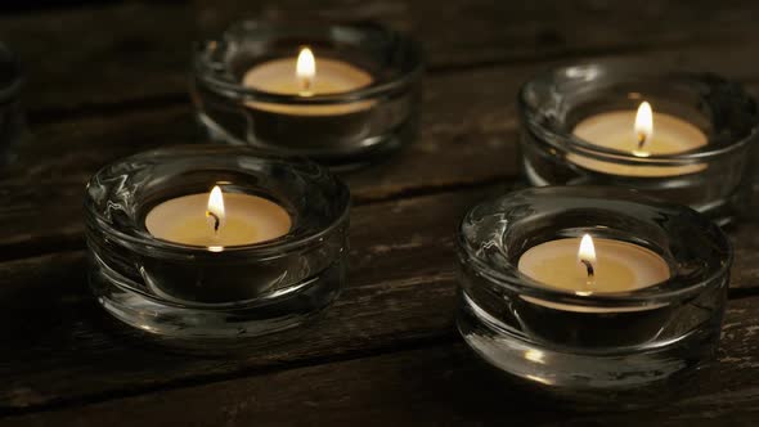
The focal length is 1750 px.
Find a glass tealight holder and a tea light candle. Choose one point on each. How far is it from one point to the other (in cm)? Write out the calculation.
Glass tealight holder: pixel (592, 320), depth ≈ 41.6 cm
Tea light candle: pixel (592, 269), depth ≈ 45.0 cm
Gap across the image ≈ 1.2 cm
Depth gap = 45.0 − 41.6 = 3.4 cm
Total distance = √(gap across the image² + depth gap²) = √(1.2² + 3.4²) = 3.6 cm
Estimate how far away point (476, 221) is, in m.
0.450
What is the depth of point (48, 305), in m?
0.463
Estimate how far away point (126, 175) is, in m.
0.474
